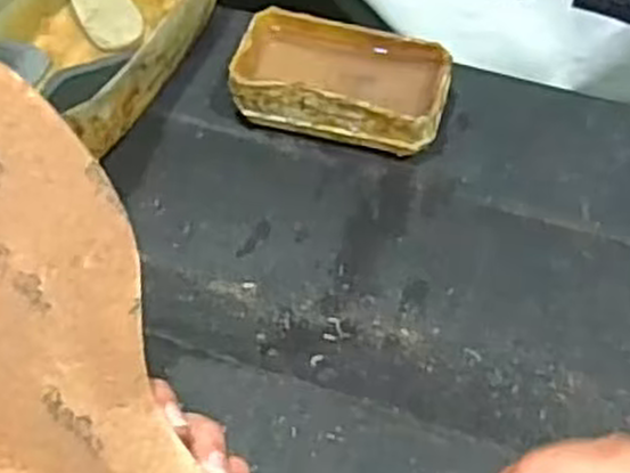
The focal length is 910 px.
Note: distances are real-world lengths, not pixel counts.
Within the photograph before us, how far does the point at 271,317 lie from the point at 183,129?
0.440 feet

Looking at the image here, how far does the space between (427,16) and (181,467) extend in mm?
468

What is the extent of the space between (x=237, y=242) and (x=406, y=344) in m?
0.12

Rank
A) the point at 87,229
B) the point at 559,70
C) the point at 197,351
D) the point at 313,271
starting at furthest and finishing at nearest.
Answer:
1. the point at 559,70
2. the point at 313,271
3. the point at 197,351
4. the point at 87,229

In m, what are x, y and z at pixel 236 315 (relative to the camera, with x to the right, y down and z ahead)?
(-0.047, 0.046, 0.538)

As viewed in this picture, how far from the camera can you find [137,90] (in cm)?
52.9

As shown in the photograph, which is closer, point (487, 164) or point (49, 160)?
point (49, 160)

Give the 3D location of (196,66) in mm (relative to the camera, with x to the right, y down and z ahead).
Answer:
(-78, -111, 587)

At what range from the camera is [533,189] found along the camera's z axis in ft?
1.77

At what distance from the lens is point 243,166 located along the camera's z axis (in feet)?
1.86

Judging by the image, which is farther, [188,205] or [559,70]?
[559,70]

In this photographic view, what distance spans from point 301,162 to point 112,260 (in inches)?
10.61

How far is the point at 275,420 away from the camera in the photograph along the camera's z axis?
474 millimetres

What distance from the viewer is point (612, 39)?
2.265 feet

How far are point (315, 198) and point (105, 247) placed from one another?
0.27 meters

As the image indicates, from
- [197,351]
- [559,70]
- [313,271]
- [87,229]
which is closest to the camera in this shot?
[87,229]

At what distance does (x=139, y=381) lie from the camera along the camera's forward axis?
0.998 feet

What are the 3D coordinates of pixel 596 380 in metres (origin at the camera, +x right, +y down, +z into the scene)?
(0.154, 0.078, 0.513)

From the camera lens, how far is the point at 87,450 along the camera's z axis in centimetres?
29.6

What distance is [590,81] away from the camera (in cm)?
71.3

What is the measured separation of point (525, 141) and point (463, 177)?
4.7cm

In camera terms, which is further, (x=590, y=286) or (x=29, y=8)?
(x=29, y=8)

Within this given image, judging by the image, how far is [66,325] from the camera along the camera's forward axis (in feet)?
0.97
